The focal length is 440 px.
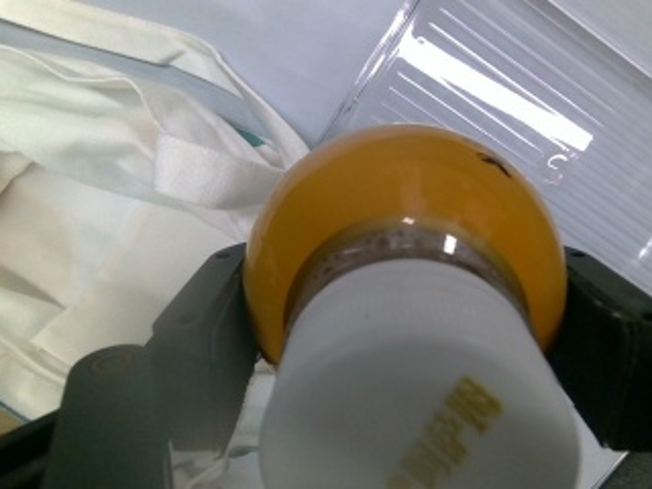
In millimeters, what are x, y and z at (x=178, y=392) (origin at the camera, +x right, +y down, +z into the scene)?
(-23, 24, 72)

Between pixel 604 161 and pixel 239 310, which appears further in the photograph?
pixel 604 161

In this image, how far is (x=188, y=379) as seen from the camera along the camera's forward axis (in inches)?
2.83

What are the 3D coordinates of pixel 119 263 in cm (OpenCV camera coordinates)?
(-14.6, 1.4, 32.3)

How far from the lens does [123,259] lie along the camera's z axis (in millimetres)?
322

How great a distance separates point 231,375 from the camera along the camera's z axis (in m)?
0.08

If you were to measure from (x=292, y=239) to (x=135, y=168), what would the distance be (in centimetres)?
19.0

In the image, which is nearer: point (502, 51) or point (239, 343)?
point (239, 343)

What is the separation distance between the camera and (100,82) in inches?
8.83

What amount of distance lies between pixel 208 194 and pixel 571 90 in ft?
0.73

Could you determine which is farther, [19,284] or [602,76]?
[19,284]

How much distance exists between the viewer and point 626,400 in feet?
0.23

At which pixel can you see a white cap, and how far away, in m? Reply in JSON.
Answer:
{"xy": [412, 388], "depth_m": 0.053}

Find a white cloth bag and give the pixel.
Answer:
[56, 174]

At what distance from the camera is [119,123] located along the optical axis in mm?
225

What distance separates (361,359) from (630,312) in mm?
50

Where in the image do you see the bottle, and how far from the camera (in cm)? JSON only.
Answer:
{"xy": [412, 204], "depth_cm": 7.3}

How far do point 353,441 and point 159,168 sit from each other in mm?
153

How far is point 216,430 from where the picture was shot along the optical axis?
7.5cm

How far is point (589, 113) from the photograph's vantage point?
10.22 inches

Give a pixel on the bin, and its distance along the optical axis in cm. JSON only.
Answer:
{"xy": [595, 133], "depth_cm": 26.2}
